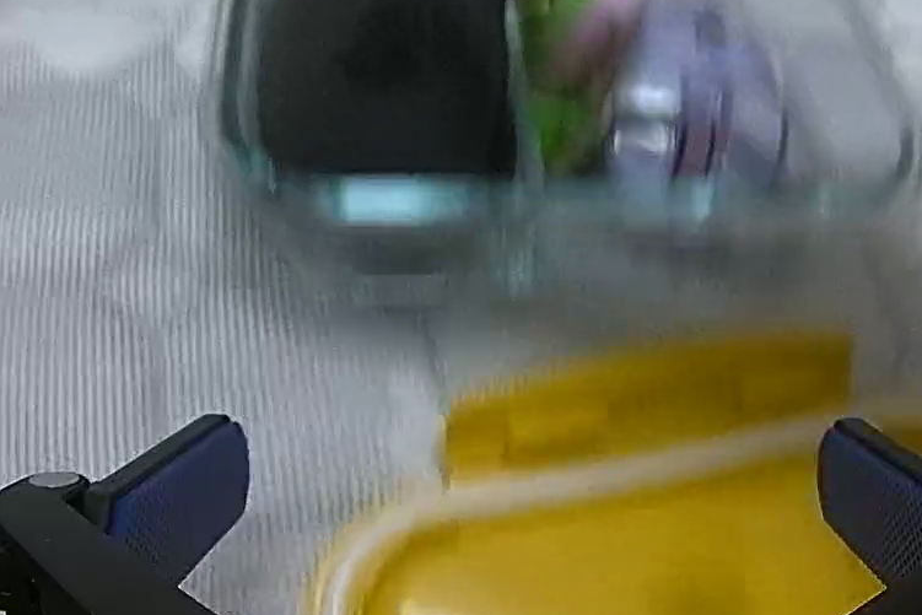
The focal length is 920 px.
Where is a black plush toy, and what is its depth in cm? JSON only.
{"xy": [382, 66], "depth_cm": 20.8}
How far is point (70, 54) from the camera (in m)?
0.268
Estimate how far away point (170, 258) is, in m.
0.236
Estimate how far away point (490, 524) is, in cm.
20.7
